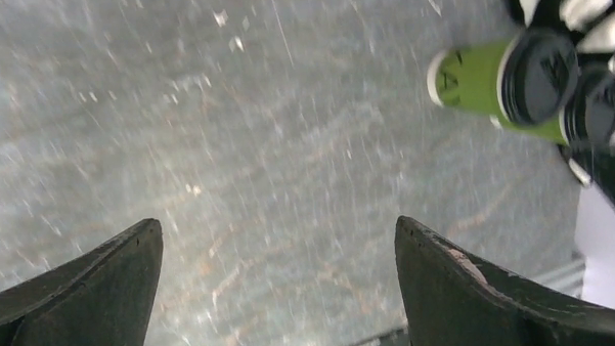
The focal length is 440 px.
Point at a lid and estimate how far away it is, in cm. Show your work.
Position in the image: (541, 69)
Endpoints: (528, 125), (552, 31)
Size in the image = √((552 − 528)² + (125 − 31)²) = 97 px
Actual size ≈ 8.4 cm
Depth = focal length × actual size ÷ size in the image = 440 × 8.4 ÷ 97 = 38.1 cm
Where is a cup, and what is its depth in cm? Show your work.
Position in the image: (502, 79)
Endpoints: (494, 42), (515, 124)
Size in the image = √((515 − 494)² + (124 − 42)²) = 85 px
Actual size ≈ 8.1 cm
Depth = focal length × actual size ÷ size in the image = 440 × 8.1 ÷ 85 = 41.9 cm
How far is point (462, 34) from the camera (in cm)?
49.9
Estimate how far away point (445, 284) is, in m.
0.101
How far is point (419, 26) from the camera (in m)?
0.466
